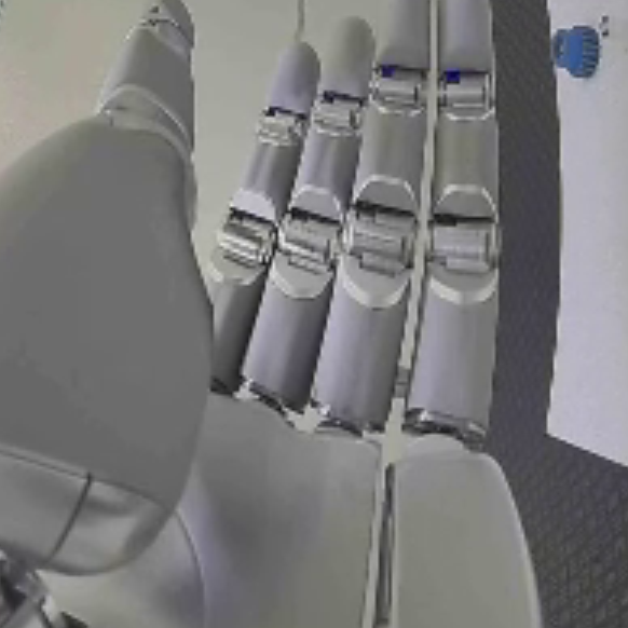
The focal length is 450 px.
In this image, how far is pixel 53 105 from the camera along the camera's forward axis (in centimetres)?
90.5

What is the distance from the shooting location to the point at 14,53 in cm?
89.6

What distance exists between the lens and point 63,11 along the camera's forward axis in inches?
35.53

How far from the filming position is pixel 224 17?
0.931 metres

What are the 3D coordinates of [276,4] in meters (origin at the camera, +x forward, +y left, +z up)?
(0.935, 0.061, 0.576)

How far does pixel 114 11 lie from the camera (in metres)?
0.913

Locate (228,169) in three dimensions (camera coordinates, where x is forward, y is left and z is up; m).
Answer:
(0.918, 0.180, 0.246)

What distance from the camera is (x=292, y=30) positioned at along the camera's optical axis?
93.8 cm

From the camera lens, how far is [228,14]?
0.930 meters

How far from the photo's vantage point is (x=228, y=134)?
3.067 feet

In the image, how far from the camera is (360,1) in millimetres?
947
